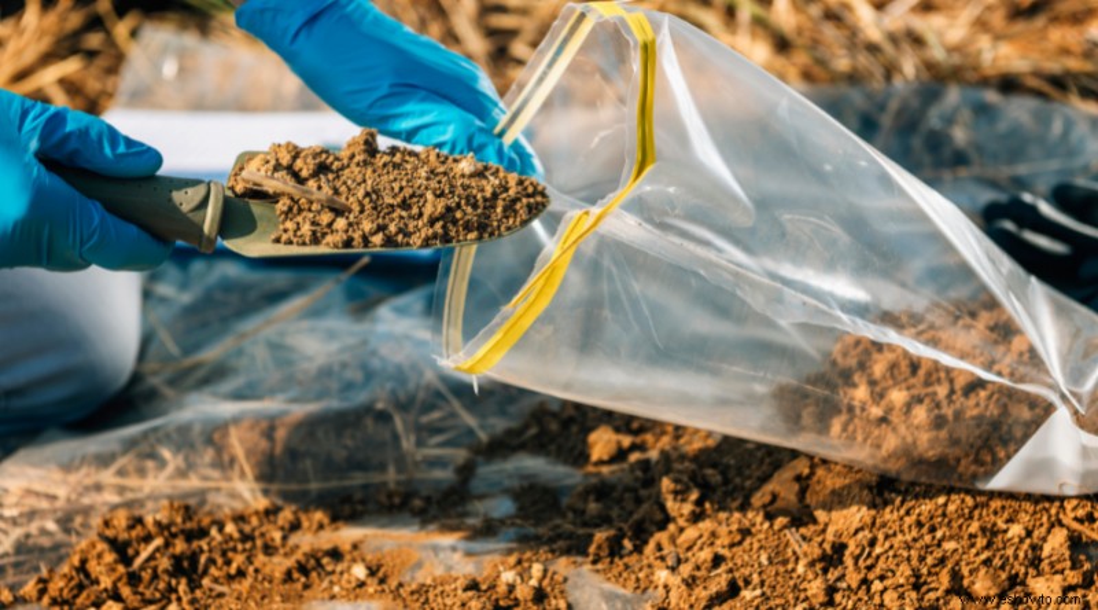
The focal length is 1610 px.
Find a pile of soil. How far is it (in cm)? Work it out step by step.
Pixel: (391, 195)
Opposite edges: (229, 187), (548, 204)
Size in pixels = sqrt((548 - 229)^2 + (204 - 187)^2) = 319 px
Physical size: about 16.9 cm
Depth = focal length * physical size / size in pixels = 1610 * 16.9 / 319 = 85.3 cm
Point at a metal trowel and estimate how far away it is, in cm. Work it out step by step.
Pixel: (202, 213)
Opposite edges: (50, 168), (515, 230)
Size in pixels = sqrt((515 - 50)^2 + (230 - 168)^2) = 469 px
Physical size: about 25.1 cm
Depth = focal length * physical size / size in pixels = 1610 * 25.1 / 469 = 86.2 cm
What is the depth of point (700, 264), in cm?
86.9
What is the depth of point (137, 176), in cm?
87.7
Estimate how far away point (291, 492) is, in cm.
98.5
